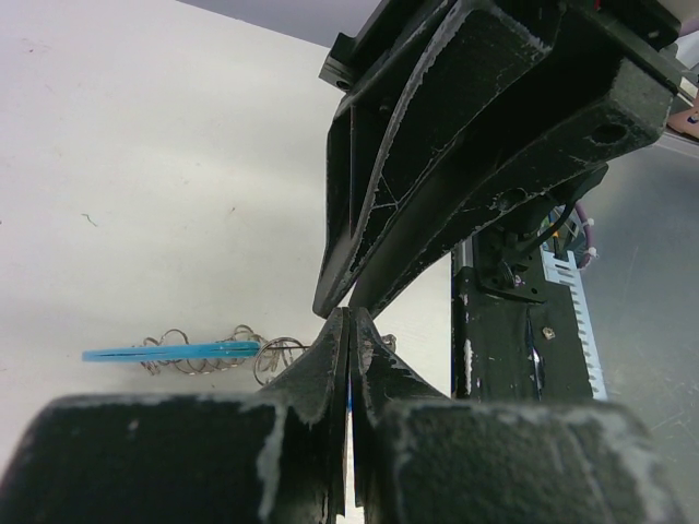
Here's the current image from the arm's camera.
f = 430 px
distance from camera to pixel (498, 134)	123 millimeters.
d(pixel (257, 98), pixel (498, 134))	403 millimeters.
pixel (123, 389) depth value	269 millimeters.
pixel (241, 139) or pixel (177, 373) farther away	Pixel (241, 139).
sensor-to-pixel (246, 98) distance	464 millimeters.
